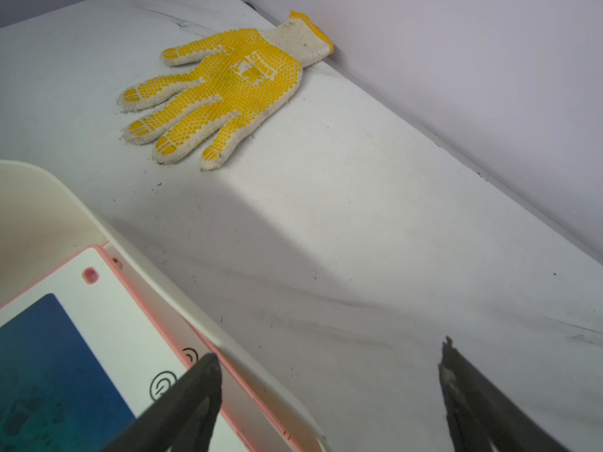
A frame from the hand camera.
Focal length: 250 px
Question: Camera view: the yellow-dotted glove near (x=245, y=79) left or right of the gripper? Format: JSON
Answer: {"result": "left"}

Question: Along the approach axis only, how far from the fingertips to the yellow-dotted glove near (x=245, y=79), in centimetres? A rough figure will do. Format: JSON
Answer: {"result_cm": 24}

